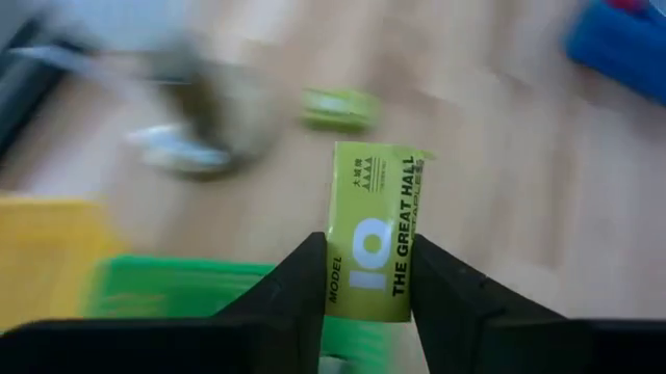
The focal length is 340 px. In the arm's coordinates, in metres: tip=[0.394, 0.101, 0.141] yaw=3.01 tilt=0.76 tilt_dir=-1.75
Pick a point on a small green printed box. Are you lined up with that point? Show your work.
Small green printed box: pixel (377, 234)
Spot straight below the gripper: (367, 248)
Gap right in the image ≈ 0.001 m
Gap up in the image ≈ 0.000 m
Image right, in the arm's axes = (cos(yaw), sin(yaw)) = (cos(3.01), sin(3.01)) = (-0.991, 0.131)
Image up, in the arm's axes = (-sin(yaw), cos(yaw)) = (-0.131, -0.991)
Move = gap right · image right + gap up · image up = 0.001 · (-0.991, 0.131) + 0.000 · (-0.131, -0.991) = (-0.001, 0.000) m
Target = tip + move = (0.394, 0.101) + (-0.001, 0.000) = (0.393, 0.101) m
Distance to move = √((-0.001)² + 0.000²) = 0.001 m
Lined up (within 0.02 m)? 0.001 < 0.02, so yes
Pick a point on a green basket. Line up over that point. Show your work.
Green basket: pixel (178, 296)
Spot straight below the gripper: (367, 248)
Gap right in the image ≈ -0.102 m
Gap up in the image ≈ -0.003 m
Image right, in the arm's axes = (cos(yaw), sin(yaw)) = (cos(3.01), sin(3.01)) = (-0.991, 0.131)
Image up, in the arm's axes = (-sin(yaw), cos(yaw)) = (-0.131, -0.991)
Move = gap right · image right + gap up · image up = -0.102 · (-0.991, 0.131) + (-0.003) · (-0.131, -0.991) = (0.101, -0.010) m
Target = tip + move = (0.394, 0.101) + (0.101, -0.010) = (0.495, 0.091) m
Distance to move = √(0.101² + (-0.010)²) = 0.101 m
Lined up before moving (within 0.02 m)? 0.101 ≥ 0.02, so no
